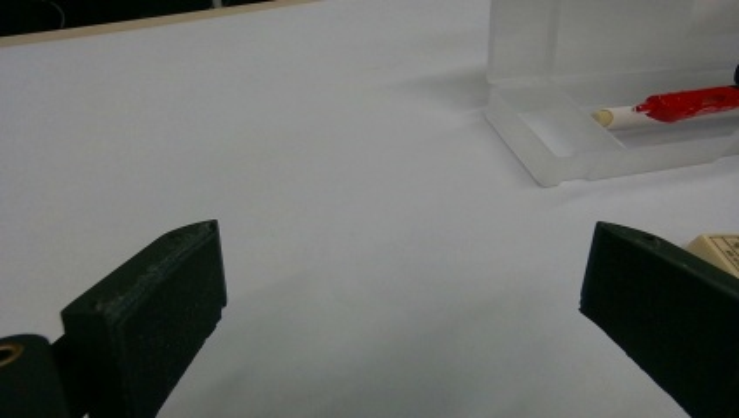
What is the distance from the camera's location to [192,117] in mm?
235

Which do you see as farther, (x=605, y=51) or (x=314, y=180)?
(x=605, y=51)

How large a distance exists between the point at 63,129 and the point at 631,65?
0.363 m

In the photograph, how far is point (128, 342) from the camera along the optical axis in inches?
2.28

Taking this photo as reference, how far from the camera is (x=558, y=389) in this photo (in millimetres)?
129

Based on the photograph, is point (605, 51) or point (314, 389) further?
point (605, 51)

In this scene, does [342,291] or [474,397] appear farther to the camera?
[342,291]

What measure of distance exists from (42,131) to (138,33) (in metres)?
0.142

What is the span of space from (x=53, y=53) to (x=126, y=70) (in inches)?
2.83

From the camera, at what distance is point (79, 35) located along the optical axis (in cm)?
31.6

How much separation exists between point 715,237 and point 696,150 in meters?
0.071

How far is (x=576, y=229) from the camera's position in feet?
0.589

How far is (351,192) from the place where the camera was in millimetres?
192

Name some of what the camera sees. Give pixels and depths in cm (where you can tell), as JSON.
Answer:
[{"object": "red pen", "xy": [689, 103], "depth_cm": 19.2}, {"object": "case", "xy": [556, 143]}]

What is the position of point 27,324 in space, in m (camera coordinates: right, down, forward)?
(-0.128, 0.043, 0.140)

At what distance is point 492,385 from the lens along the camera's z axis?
5.08 inches

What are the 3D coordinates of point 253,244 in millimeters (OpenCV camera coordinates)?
(-52, 16, 168)

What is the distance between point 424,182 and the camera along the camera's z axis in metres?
0.199
